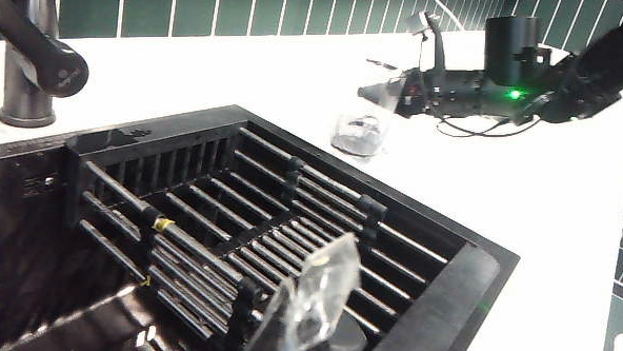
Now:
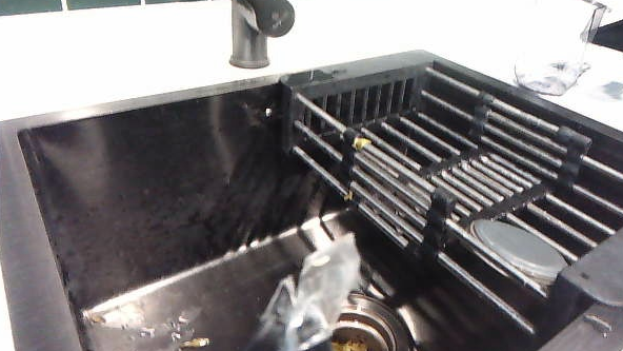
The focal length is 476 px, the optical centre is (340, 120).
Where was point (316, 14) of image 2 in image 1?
[118, 62]
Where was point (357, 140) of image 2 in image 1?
[158, 221]
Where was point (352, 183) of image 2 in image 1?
[150, 267]
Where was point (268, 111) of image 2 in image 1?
[49, 179]
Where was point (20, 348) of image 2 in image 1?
out of view
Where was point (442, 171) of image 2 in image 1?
[252, 240]
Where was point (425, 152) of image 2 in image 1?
[236, 219]
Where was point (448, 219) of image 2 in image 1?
[254, 310]
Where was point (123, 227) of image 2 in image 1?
out of view
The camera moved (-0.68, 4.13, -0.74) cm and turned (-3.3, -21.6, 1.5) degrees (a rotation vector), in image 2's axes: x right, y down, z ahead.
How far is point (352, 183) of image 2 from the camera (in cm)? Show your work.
Match in image 1: (150, 267)
Lens distortion: small
Without the rotation = (150, 267) rotated by (3.3, 21.6, -1.5) degrees = (343, 230)
Disparity in y = 230 - 183 = 47 px
Pixels from centre = 230 - 120 = 110 px
Depth = (focal length · move down - pixels from centre · move ahead) / disparity = (476 · 4.13 - 110 · (-0.74)) / 47 = (1965.88 - (-81.4)) / 47 = 2047.28 / 47 = 43.6 cm
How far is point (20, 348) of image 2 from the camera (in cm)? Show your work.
Match in image 1: out of view, so can't triangulate
Depth ≈ 20.9 cm
